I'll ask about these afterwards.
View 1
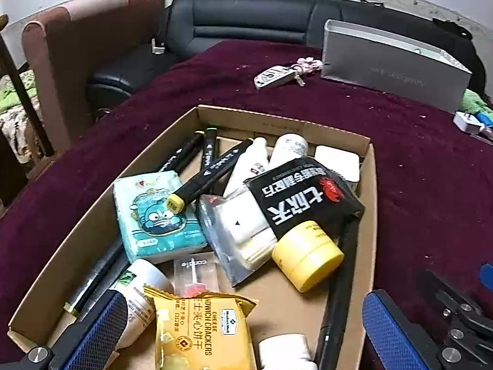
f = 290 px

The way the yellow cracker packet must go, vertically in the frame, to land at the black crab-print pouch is up.
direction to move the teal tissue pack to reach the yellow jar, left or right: right
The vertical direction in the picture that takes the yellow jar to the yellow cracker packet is down.
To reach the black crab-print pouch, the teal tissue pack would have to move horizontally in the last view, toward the right.
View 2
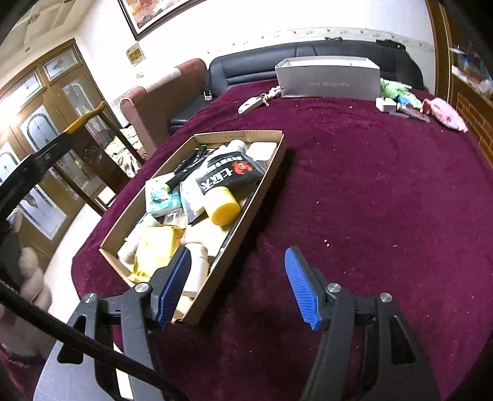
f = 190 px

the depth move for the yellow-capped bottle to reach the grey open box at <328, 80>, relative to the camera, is farther
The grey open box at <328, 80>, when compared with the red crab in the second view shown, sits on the right.
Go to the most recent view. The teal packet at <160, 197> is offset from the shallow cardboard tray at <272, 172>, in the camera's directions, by 16.8 cm left, 3.4 cm down and 1.7 cm forward.
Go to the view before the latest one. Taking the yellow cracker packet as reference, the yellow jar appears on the right side in the photo.
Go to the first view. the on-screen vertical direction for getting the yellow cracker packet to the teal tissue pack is up
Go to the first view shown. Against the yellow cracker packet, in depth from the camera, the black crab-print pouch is farther.
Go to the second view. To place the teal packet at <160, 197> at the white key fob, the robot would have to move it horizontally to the right in the image.
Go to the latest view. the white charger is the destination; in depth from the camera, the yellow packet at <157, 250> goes farther
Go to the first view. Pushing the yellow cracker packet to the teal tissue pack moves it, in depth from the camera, farther
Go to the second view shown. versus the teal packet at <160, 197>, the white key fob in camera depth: farther
